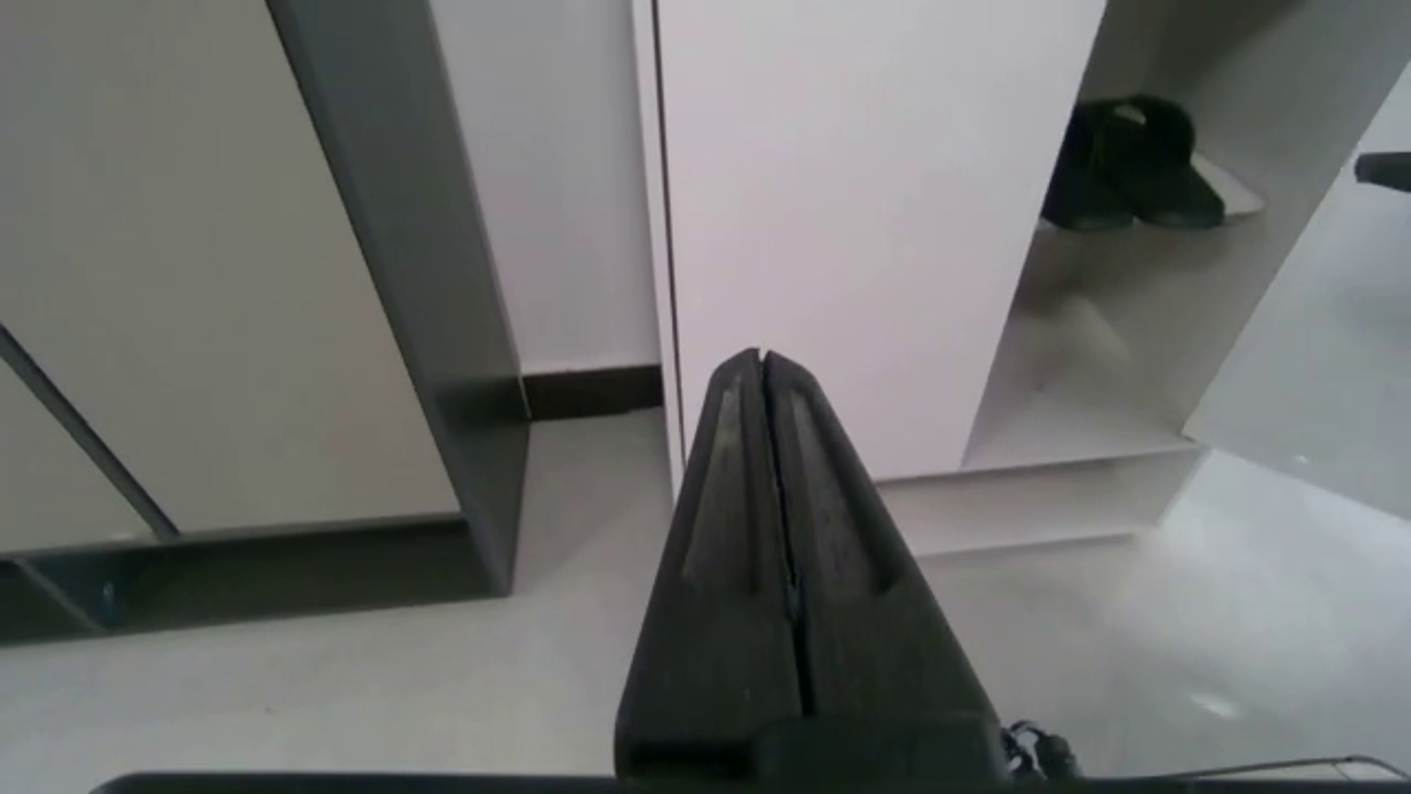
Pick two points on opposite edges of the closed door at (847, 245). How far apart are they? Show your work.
Real size ≈ 24.5 cm
Opposite edges: (651, 245), (1028, 245)
Size in pixels = 1028 - 651 = 377 px
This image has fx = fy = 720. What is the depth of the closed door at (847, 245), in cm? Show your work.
Depth = focal length · real size / size in pixels = 720 · 24.5 / 377 = 46.8 cm
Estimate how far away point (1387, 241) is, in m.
0.472
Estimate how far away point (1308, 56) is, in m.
0.491
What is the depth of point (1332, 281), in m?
0.501
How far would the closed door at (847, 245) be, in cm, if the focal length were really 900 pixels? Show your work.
Depth = focal length · real size / size in pixels = 900 · 24.5 / 377 = 58.5 cm
